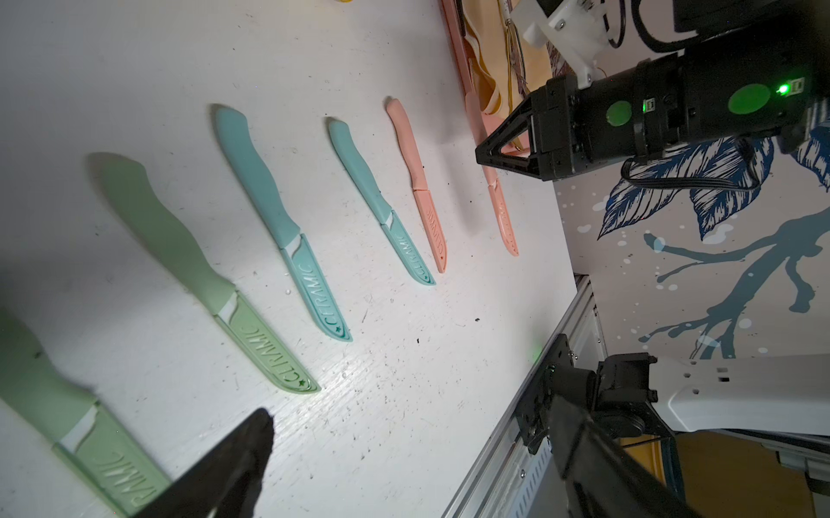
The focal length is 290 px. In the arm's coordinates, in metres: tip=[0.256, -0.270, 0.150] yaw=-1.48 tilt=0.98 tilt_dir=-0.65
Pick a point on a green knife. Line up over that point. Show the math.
Green knife: at (355, 166)
Where the gripper would land: (268, 367)
Offset right in the picture ≈ 0.055 m
Offset up in the picture ≈ 0.147 m
Picture right, in the arm's axes = (cos(yaw), sin(yaw)) = (cos(-1.48), sin(-1.48)) = (0.091, -0.996)
Picture up, in the arm's axes = (-sin(yaw), cos(yaw)) = (0.996, 0.091)
Move = offset right × picture right + offset up × picture up = 0.055 × (0.091, -0.996) + 0.147 × (0.996, 0.091) = (0.151, -0.041) m
New position = tip + move = (0.256, -0.270) + (0.151, -0.041) = (0.407, -0.311) m
Distance to move = √(0.151² + (-0.041)²) = 0.156 m
Already lined up (within 0.02 m)? 0.156 ≥ 0.02, so no
